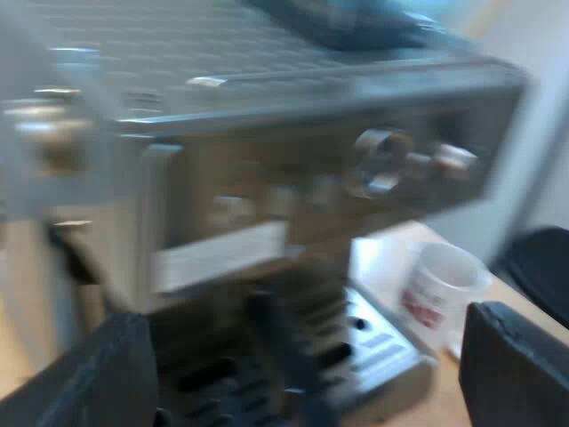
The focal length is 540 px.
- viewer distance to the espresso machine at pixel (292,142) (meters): 0.254
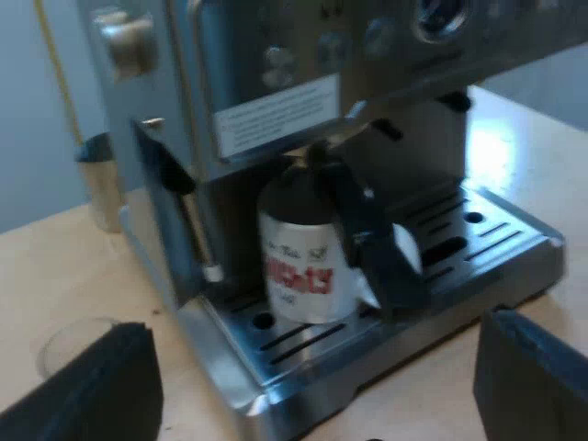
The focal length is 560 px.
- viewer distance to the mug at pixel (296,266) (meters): 0.386
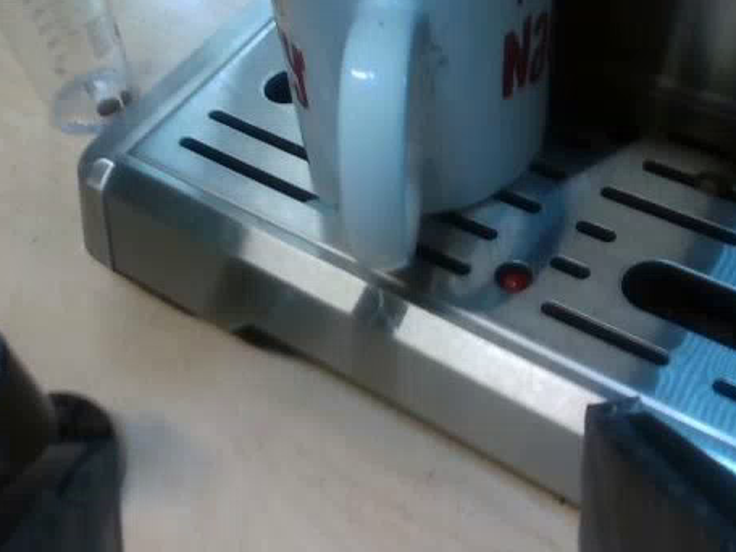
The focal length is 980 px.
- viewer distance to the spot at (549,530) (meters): 0.297
